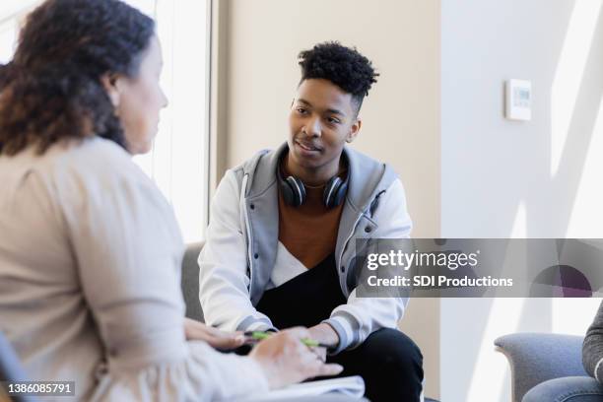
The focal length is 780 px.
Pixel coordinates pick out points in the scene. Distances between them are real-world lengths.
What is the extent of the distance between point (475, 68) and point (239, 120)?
1130 millimetres

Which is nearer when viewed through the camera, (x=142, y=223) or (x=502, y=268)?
(x=142, y=223)

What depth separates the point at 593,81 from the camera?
109 inches

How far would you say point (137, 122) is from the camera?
43.7 inches

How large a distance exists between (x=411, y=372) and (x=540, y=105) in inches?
49.2

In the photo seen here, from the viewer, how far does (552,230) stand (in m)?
2.70

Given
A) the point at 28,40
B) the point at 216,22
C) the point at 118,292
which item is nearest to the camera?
the point at 118,292

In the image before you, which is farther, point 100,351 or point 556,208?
point 556,208

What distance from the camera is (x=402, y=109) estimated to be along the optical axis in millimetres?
2521

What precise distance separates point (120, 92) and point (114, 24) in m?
0.09

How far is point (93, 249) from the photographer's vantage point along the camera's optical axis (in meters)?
0.91

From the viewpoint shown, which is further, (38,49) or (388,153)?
(388,153)

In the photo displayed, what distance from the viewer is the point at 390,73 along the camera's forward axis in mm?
2562

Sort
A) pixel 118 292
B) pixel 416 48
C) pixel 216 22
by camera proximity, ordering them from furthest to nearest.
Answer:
pixel 216 22, pixel 416 48, pixel 118 292

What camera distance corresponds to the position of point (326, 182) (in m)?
2.12

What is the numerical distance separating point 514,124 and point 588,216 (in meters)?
0.49

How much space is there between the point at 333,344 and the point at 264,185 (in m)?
0.51

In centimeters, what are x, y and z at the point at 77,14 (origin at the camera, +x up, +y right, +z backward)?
(25, -30, -105)

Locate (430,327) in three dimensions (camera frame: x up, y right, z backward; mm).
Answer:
(-395, 401, -2447)

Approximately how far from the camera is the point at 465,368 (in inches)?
97.5

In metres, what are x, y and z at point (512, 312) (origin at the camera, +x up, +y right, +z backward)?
(-0.37, 0.70, -2.60)

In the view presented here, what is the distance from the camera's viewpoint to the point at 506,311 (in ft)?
8.50

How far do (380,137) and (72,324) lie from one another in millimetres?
1771
